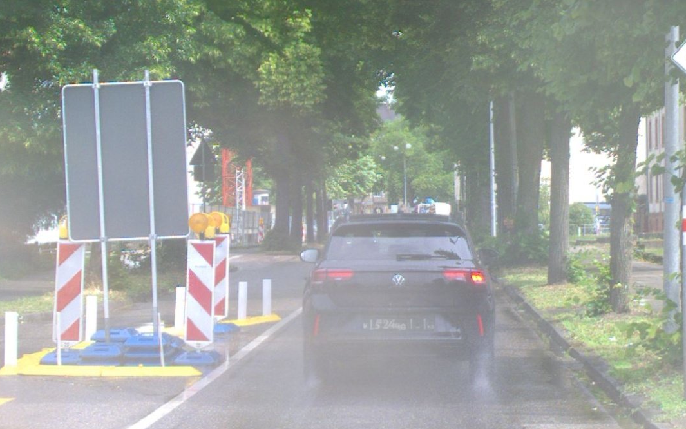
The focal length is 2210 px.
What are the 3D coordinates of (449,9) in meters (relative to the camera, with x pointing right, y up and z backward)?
(2.82, 5.38, -58.63)

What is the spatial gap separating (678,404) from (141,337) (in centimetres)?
789

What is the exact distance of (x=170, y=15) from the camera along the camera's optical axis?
1565 inches

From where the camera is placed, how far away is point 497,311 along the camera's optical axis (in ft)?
63.2

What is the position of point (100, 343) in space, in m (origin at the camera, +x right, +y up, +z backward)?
(-2.72, -1.43, -24.79)

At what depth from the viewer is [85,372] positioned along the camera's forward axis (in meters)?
21.0

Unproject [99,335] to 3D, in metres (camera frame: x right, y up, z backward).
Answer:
(-2.54, -1.25, -23.05)

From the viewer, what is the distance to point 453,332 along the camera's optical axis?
19.1 meters

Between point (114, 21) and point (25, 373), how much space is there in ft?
65.4

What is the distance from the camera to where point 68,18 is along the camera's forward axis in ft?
128

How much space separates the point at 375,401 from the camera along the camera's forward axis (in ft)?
62.9

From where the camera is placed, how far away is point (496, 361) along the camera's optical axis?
1916cm

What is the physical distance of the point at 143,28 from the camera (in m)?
40.0

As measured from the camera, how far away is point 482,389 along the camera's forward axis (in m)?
19.3
